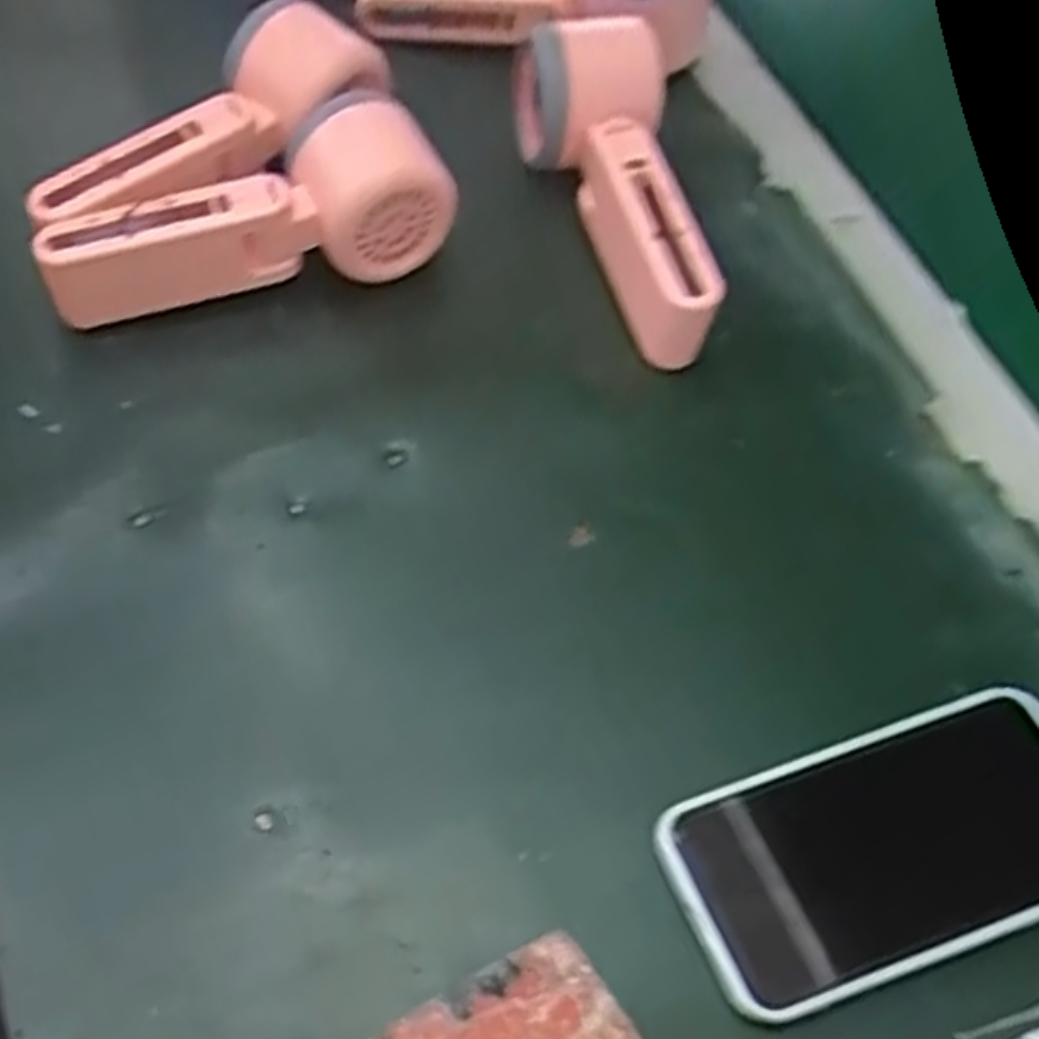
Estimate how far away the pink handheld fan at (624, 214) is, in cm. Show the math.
Edge pixels: (569, 20), (667, 372)
Physical size ≈ 15.6 cm
Size in the image = √((667 - 569)² + (372 - 20)²) = 365 px
Focal length ≈ 1110 px
Distance from the camera = focal length × physical size / size in the image = 1110 × 15.6 / 365 = 47.4 cm
